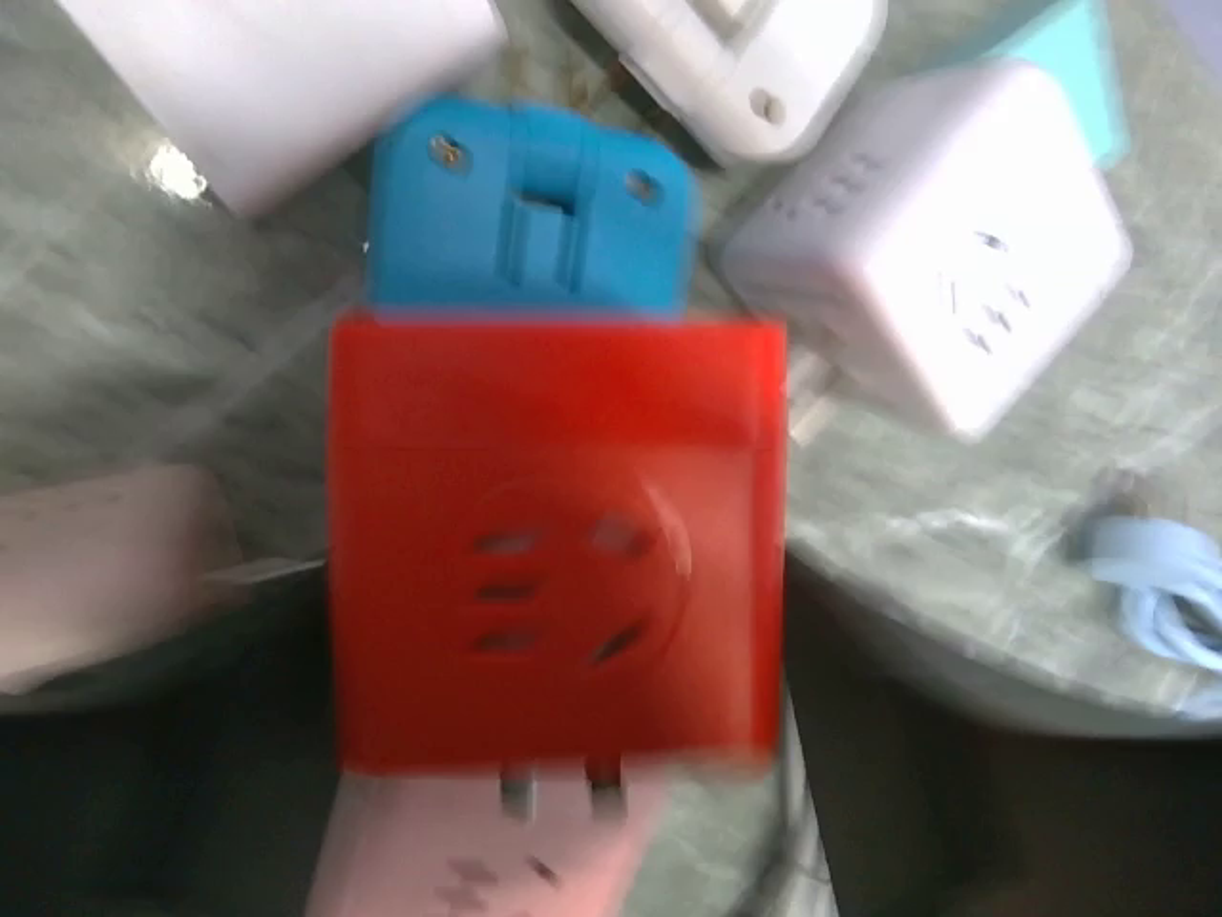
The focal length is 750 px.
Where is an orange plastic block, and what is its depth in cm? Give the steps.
Pixel: (558, 495)
Opposite edges: (331, 544), (781, 544)
Apparent span = 781 - 331 = 450 px
Actual span ≈ 6.0 cm
Distance from the camera = focal length · actual span / apparent span = 750 · 6.0 / 450 = 10.0 cm
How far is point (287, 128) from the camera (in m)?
0.118
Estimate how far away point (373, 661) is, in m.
0.098
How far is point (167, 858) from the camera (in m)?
0.078
